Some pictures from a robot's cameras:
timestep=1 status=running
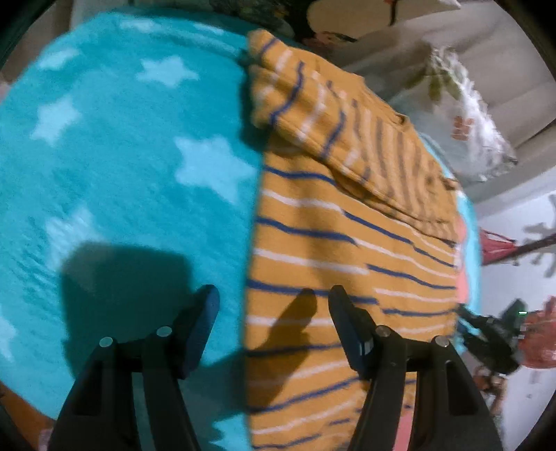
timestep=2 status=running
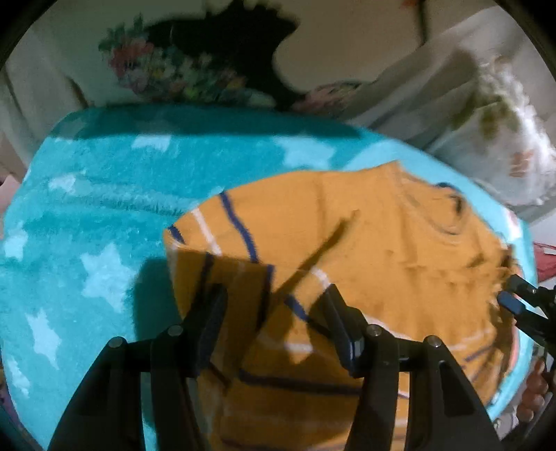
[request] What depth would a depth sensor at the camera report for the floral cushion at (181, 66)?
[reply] 11 cm or so.
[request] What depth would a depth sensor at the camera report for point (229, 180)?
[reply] Close to 16 cm.
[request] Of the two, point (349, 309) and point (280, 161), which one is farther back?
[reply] That would be point (280, 161).
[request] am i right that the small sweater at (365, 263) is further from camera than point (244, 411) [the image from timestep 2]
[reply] yes
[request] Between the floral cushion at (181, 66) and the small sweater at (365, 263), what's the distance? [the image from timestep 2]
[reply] Around 20 cm.
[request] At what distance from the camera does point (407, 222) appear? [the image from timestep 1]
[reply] Around 22 cm.
